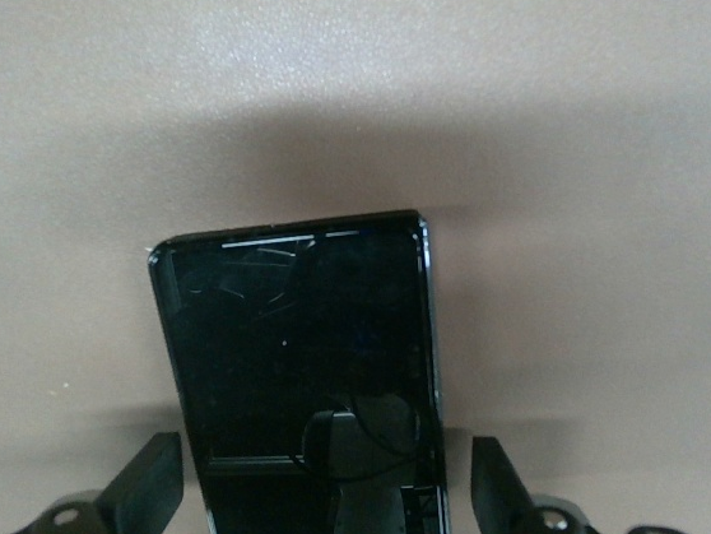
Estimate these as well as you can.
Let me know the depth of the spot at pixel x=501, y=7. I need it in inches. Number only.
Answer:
4.5
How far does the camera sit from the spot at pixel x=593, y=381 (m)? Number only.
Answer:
0.141
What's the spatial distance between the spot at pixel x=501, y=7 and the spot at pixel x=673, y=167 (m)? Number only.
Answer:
0.060
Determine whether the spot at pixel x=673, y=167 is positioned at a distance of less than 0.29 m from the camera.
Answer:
yes
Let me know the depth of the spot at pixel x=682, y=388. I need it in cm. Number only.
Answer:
14.1
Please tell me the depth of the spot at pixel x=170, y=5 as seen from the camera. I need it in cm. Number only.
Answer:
11.6
